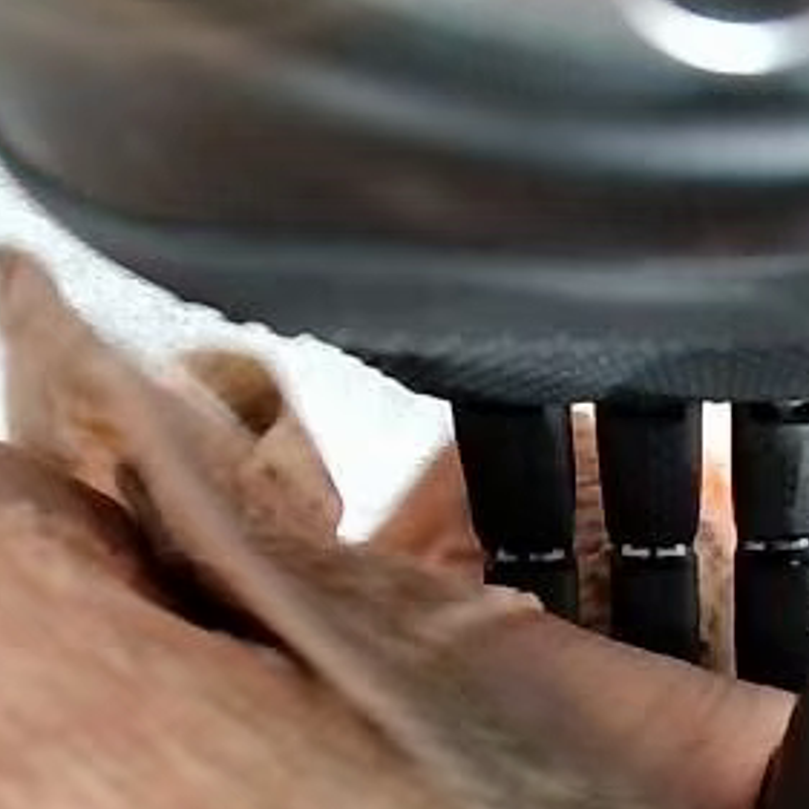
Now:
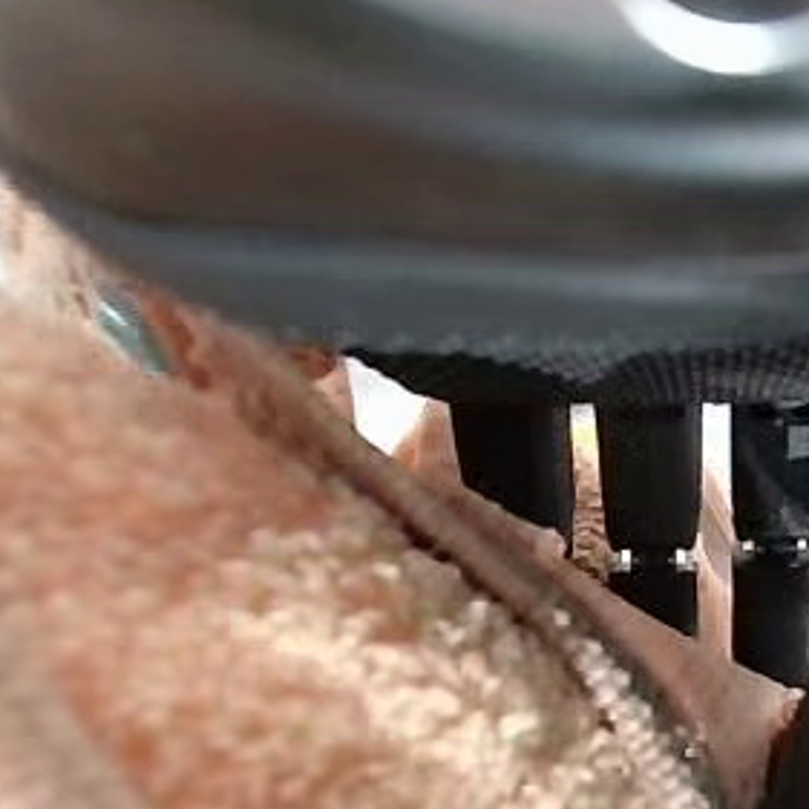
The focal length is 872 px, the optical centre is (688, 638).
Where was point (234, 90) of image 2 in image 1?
on the gripper
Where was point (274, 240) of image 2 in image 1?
on the gripper
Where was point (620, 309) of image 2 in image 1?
on the gripper
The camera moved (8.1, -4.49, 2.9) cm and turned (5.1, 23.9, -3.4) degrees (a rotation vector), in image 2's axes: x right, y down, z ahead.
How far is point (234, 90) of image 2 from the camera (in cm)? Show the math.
In image 1: it moves with the camera, so can't triangulate
Depth by eye ≈ 4.9 cm
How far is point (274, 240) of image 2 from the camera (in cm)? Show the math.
In image 1: it moves with the camera, so can't triangulate
Depth by eye ≈ 5.6 cm
